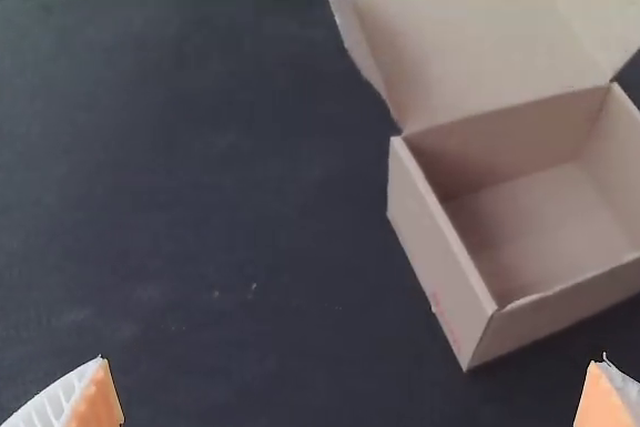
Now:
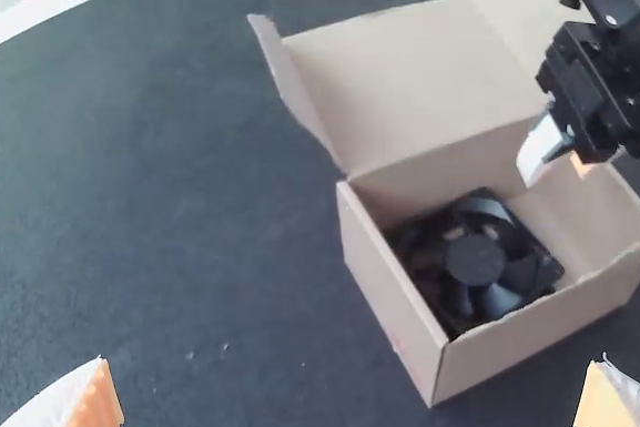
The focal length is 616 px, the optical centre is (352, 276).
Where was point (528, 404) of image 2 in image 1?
[561, 377]
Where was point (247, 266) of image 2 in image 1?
[285, 210]
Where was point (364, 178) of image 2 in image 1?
[419, 134]
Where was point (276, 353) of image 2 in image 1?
[311, 302]
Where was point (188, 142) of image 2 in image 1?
[229, 77]
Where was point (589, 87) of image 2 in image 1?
moved
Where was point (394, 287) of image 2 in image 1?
[443, 247]
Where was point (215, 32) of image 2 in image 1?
out of view
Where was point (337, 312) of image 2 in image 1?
[376, 264]
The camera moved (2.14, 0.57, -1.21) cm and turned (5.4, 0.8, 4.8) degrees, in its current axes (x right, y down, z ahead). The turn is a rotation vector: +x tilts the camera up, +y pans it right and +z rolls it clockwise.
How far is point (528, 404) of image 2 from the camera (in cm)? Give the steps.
In image 1: (561, 377)
Lens distortion: too large to triangulate
Depth: about 38.0 cm
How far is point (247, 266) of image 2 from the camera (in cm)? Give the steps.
In image 1: (285, 210)
Lens distortion: small
Corrected for the turn = (285, 210) rotated by (-5.4, -0.8, -4.8) degrees = (274, 274)
Parallax in x = 274 - 247 = 27 px
Pixels from centre = 274 - 352 = -78 px
Depth = (focal length * move right - pixels from centre * move ahead) / parallax = (616 * 2.14 - (-78) * (-1.21)) / 27 = (1318.24 - 94.38) / 27 = 1223.86 / 27 = 45.3 cm
